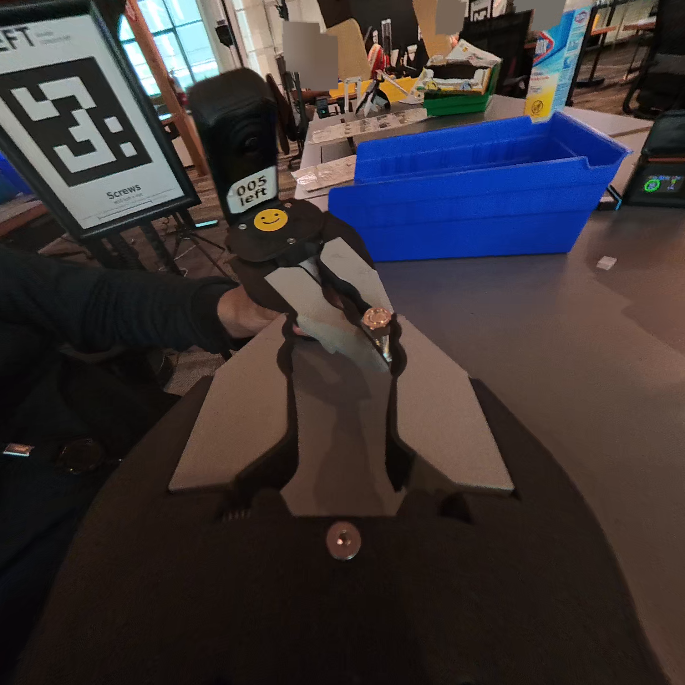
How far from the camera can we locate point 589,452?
0.18m

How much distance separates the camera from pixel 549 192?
287mm

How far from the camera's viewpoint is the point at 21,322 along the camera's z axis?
0.32 m

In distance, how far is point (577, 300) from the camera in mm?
280

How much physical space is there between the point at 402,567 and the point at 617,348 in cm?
28.8

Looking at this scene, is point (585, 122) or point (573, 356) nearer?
point (573, 356)

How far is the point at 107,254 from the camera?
1.59 metres

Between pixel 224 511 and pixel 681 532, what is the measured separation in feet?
0.76

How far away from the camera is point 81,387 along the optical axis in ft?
1.00

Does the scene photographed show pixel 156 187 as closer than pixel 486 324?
No

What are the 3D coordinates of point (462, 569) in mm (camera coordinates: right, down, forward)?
(19, 37, 47)

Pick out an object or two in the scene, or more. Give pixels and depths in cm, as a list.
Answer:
- nut (377, 319): 15.5 cm
- blue bin (463, 218): 32.2 cm

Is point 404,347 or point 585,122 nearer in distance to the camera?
point 404,347

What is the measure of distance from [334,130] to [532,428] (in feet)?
4.48

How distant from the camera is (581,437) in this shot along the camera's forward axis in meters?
0.19

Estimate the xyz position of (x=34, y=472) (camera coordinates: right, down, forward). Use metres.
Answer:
(-0.244, 0.103, 0.228)

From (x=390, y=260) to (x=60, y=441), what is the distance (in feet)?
1.29

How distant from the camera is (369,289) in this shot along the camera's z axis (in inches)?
7.41
